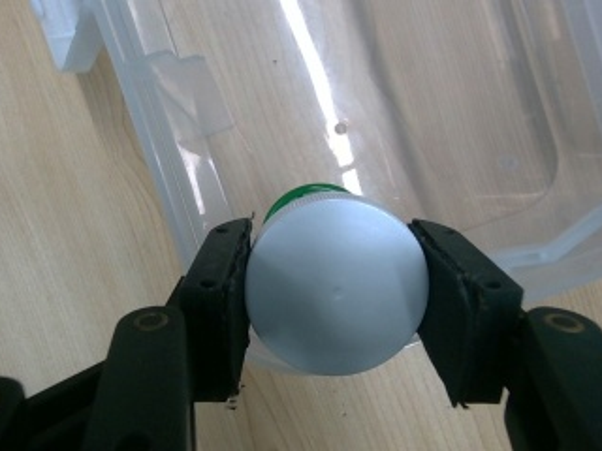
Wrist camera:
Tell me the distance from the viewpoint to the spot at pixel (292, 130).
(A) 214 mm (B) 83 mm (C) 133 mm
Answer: A
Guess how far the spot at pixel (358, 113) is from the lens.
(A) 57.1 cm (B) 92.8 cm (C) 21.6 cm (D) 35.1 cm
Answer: C
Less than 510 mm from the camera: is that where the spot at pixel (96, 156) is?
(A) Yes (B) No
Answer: A
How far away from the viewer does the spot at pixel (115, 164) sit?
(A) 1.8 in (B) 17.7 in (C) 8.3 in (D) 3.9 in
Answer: C
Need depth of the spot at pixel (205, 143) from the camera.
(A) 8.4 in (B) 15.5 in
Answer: A
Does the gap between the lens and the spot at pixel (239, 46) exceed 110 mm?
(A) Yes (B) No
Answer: A
